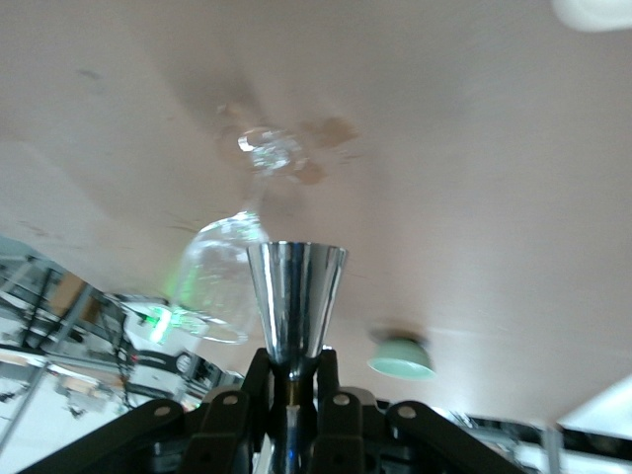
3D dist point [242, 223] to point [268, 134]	4.0 inches
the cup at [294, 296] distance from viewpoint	5.5 inches
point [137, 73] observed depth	13.7 inches
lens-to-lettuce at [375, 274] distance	lettuce not visible
